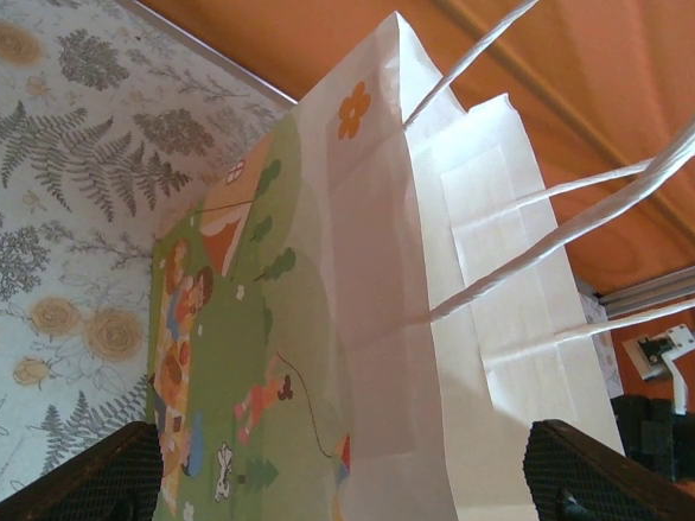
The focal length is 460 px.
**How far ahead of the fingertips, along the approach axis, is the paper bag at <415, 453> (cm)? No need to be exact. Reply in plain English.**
The fingertips would draw even with the paper bag at <415, 453> after a forward move of 3 cm.

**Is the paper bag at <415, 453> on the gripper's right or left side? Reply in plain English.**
Relative to the gripper, the paper bag at <415, 453> is on the right.

